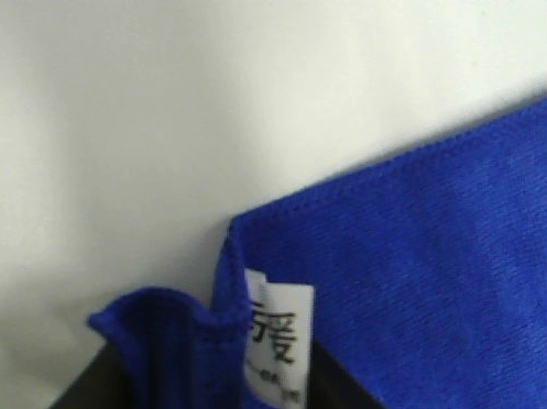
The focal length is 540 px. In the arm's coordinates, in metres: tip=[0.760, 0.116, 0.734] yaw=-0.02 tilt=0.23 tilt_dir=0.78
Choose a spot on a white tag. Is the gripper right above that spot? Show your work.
White tag: at (280, 345)
Where the gripper would land: (206, 382)
Offset right in the image ≈ 0.010 m
Offset up in the image ≈ 0.016 m
Image right, in the arm's axes = (cos(yaw), sin(yaw)) = (cos(-0.02), sin(-0.02)) = (1.000, -0.020)
Image up, in the arm's axes = (-sin(yaw), cos(yaw)) = (0.020, 1.000)
Move = offset right · image right + offset up · image up = 0.010 · (1.000, -0.020) + 0.016 · (0.020, 1.000) = (0.010, 0.016) m
Target = tip + move = (0.760, 0.116) + (0.010, 0.016) = (0.770, 0.132) m
Length of the move = √(0.010² + 0.016²) = 0.019 m
Lined up (within 0.02 m)? 0.019 < 0.02, so yes
